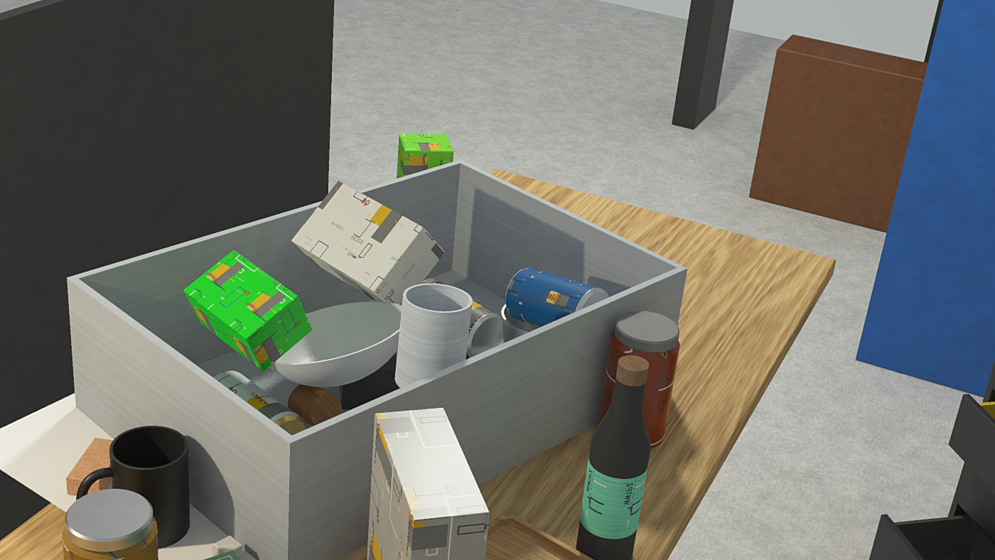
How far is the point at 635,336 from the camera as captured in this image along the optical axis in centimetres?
152.2

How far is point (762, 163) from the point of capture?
4201mm

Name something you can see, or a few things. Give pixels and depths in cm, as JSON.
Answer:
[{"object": "mug", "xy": [151, 481], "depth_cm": 131.9}, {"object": "bowl", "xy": [342, 340], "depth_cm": 159.8}]

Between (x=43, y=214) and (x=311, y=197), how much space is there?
27.73 inches

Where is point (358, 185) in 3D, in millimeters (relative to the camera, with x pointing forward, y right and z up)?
(4091, -421, 287)

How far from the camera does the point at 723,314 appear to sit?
190.7 cm

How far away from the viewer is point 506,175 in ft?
7.476

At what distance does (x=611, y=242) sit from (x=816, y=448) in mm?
1510

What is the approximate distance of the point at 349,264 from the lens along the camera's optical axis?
159.4 cm

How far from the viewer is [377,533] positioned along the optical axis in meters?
1.252

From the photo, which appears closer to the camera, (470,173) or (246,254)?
(246,254)

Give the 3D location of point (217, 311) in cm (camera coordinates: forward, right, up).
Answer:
(146.4, -30.4, -3.4)

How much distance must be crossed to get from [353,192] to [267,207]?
692 mm

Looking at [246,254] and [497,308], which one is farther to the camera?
[497,308]

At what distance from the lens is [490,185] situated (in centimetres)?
183.7

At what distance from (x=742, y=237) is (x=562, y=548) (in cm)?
87.7

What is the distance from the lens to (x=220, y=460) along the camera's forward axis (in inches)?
53.24

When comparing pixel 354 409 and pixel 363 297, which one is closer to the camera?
pixel 354 409
